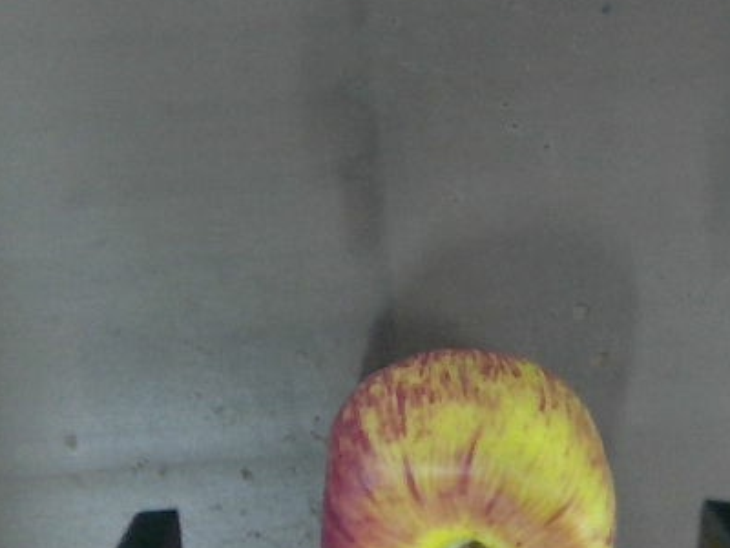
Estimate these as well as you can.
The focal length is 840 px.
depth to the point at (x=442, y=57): 20.5 centimeters
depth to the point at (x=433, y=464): 16.0 centimeters
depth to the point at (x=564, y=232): 21.3 centimeters
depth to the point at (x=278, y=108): 20.7 centimeters
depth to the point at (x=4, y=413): 22.1 centimeters
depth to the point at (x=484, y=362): 17.8 centimeters
